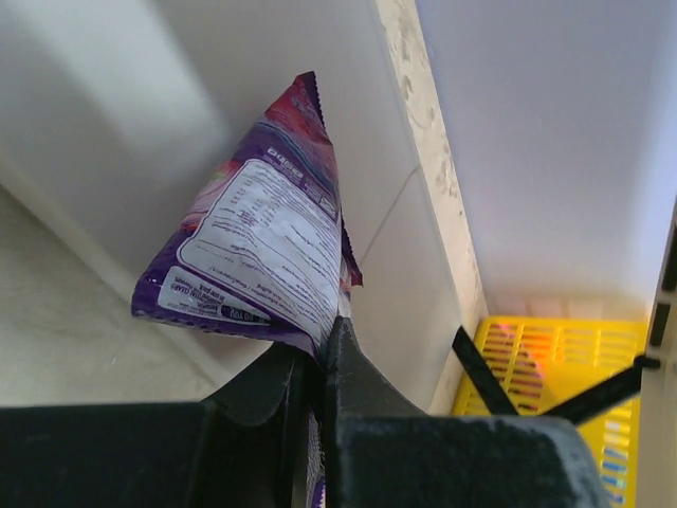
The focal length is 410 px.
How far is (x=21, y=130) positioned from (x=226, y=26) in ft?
0.318

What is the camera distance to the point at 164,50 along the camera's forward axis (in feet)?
0.516

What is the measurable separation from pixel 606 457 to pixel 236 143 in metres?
0.525

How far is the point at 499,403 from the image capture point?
0.424m

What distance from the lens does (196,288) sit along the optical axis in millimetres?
102

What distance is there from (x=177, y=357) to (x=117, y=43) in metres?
0.140

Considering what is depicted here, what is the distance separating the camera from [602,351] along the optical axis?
0.542 metres

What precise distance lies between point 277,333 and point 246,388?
24 mm

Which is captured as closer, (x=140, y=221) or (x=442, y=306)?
(x=140, y=221)

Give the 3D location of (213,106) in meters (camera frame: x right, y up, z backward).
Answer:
(-0.057, 0.065, -0.178)

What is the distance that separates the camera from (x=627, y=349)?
529 millimetres

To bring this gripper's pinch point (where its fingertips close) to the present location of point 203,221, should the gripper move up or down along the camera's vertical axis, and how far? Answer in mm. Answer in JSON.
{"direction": "up", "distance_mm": 34}

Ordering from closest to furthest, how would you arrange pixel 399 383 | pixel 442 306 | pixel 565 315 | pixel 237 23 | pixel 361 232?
pixel 237 23
pixel 361 232
pixel 399 383
pixel 442 306
pixel 565 315

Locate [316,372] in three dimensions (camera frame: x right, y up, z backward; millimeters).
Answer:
(-7, -30, -107)

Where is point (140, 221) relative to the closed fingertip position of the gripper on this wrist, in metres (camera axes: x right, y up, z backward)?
(-0.070, 0.038, -0.008)

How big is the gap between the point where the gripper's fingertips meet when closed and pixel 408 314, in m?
0.231

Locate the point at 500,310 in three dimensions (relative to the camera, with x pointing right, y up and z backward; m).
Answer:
(0.256, -0.088, -0.677)

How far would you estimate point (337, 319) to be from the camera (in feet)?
0.429

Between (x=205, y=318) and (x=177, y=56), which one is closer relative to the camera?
(x=205, y=318)

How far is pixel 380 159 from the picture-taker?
0.992ft

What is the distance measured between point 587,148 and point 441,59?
0.589 ft

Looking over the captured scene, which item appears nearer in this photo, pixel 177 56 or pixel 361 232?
pixel 177 56

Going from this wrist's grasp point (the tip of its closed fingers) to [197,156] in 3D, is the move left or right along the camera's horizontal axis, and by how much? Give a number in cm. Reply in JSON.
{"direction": "left", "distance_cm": 5.4}

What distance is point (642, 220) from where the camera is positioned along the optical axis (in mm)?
465

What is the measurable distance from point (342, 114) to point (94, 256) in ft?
0.551

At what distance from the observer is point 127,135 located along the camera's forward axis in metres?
0.149

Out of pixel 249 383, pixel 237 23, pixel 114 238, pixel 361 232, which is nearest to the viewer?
pixel 249 383
